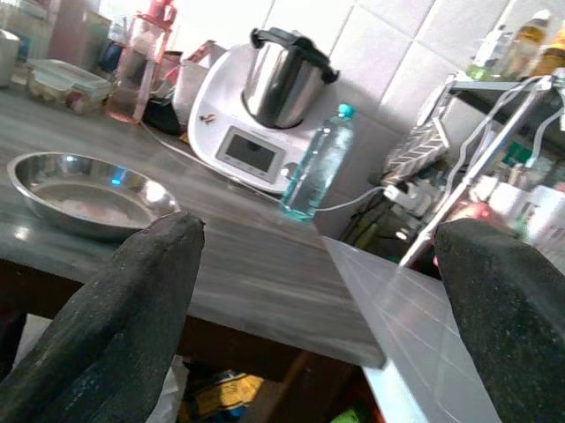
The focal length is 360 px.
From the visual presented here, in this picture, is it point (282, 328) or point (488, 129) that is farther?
point (488, 129)

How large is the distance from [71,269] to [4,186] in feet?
0.412

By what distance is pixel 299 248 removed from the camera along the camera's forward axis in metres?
0.561

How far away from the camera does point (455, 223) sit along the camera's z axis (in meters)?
0.098

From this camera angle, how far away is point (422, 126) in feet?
2.999

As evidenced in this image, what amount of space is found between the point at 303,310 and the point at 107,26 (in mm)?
815

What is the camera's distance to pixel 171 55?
829 millimetres

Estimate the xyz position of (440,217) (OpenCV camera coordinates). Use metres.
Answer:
(0.320, 0.027, 0.714)

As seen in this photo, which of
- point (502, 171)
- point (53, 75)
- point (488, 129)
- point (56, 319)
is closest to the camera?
point (56, 319)

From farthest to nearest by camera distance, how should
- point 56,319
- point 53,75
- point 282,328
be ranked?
1. point 53,75
2. point 282,328
3. point 56,319

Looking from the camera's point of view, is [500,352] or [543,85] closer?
[500,352]

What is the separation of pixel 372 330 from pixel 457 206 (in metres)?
0.396

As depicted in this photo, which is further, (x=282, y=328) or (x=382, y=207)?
(x=382, y=207)

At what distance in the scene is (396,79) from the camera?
3.280 ft

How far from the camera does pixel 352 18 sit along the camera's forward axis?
3.050ft

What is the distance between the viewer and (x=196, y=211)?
19.55 inches

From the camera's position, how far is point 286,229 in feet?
2.025

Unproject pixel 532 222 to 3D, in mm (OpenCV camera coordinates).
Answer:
(539, 41, 761)

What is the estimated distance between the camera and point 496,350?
73 mm

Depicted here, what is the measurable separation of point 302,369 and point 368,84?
828 mm

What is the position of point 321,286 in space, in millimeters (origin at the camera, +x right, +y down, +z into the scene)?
(52, 108, 465)

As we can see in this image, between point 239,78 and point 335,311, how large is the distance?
1.871ft

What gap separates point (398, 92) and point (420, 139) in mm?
210
